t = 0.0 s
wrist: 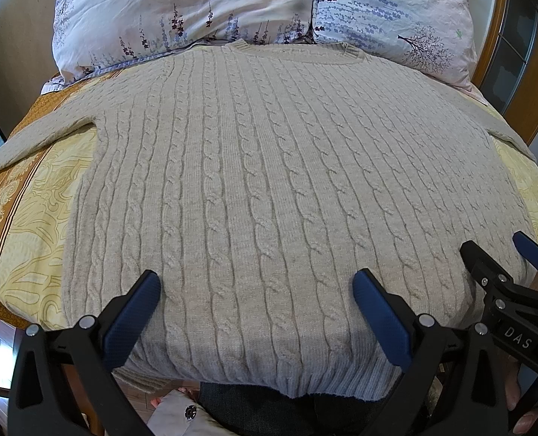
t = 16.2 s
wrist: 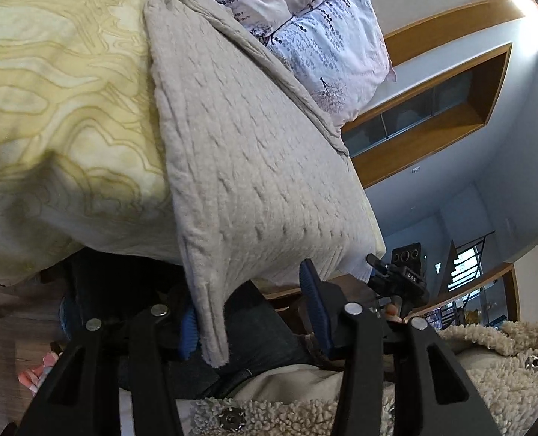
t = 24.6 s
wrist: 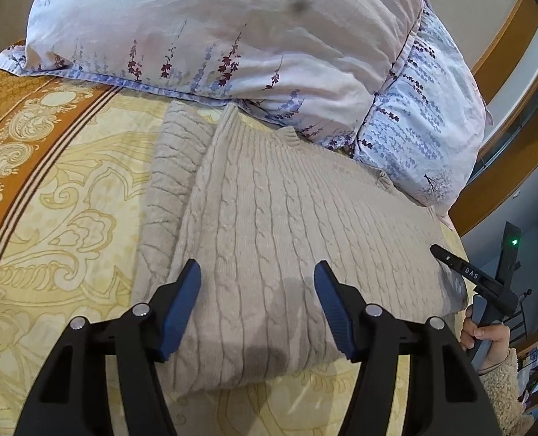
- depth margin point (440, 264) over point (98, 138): 127 mm
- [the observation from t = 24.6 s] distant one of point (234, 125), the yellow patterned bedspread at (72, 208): point (234, 125)
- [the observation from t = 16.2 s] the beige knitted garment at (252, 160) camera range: 114 mm
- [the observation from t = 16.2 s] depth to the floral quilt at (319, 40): 414 mm
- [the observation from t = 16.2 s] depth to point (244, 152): 110 mm
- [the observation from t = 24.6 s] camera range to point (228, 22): 163 mm
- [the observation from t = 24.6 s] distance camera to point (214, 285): 118 mm
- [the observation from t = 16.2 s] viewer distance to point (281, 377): 237 mm
